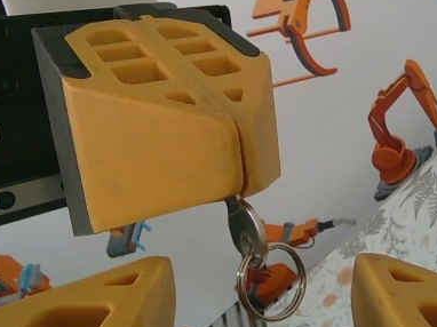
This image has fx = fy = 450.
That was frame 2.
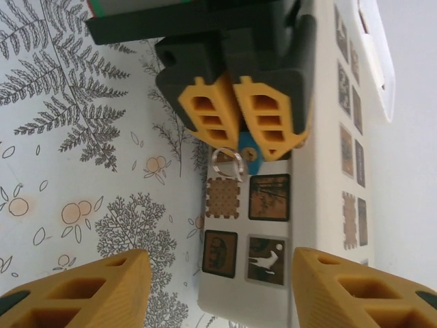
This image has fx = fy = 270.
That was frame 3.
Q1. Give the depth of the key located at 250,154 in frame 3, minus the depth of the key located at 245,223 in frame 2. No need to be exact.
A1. 5 cm

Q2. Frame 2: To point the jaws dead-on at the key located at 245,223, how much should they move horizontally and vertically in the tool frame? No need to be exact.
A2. 0 cm to the left and 1 cm up

